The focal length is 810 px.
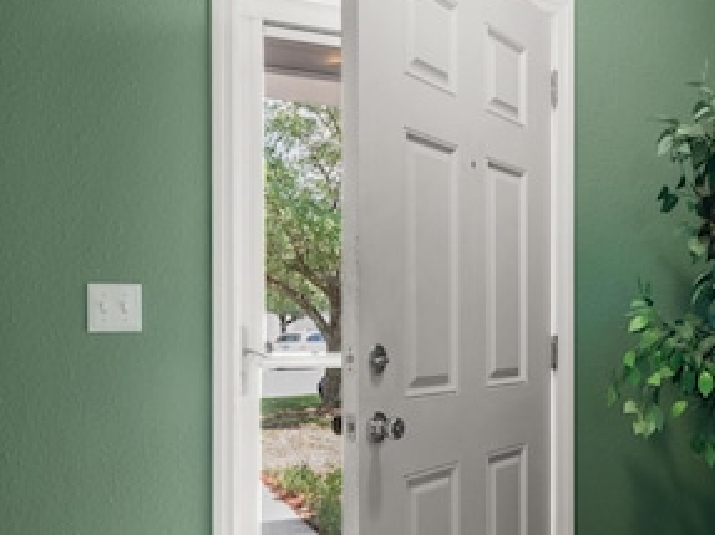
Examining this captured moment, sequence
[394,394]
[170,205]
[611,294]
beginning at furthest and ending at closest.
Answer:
[611,294] > [170,205] > [394,394]

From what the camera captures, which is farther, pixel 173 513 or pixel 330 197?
pixel 330 197

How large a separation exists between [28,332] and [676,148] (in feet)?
5.52

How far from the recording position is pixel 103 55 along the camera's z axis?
2109 millimetres

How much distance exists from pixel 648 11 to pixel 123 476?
2.12 m

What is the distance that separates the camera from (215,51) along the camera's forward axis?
217 cm

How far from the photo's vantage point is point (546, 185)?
2423 mm

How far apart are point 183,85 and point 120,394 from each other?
782 mm

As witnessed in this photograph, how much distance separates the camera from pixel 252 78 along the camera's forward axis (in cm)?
235

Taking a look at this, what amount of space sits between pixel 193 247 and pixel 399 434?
0.74 meters

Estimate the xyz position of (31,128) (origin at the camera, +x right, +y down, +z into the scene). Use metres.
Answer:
(-0.75, -0.32, 2.06)

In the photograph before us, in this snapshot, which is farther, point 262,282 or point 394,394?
point 262,282

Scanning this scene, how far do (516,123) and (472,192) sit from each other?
33 centimetres

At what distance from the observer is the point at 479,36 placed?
214 cm

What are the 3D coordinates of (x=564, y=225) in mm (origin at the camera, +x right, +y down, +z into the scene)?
(645, -131, 2465)

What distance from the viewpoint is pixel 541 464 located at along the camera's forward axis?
2340mm

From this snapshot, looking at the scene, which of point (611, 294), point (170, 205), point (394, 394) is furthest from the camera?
point (611, 294)

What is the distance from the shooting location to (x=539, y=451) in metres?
2.33

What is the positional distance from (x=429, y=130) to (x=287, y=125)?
604 millimetres

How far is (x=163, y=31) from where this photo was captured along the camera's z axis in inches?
84.5

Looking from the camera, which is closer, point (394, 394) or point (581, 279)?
point (394, 394)

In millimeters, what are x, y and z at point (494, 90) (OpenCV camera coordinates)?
(377, -477, 2199)

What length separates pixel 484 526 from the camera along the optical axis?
208cm
